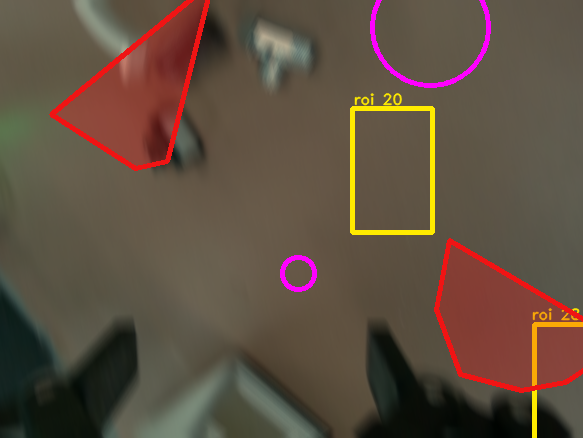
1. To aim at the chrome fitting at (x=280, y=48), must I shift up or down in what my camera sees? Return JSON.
{"value": "up"}
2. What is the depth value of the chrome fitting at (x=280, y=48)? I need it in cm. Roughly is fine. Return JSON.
{"value_cm": 28}
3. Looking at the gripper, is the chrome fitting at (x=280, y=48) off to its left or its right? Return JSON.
{"value": "right"}
